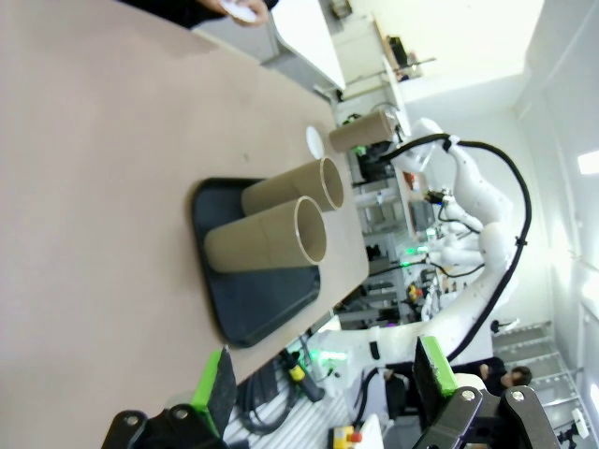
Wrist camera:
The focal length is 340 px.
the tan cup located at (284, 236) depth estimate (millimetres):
391
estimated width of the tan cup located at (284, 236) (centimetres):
7.1
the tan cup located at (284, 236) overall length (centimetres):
16.8
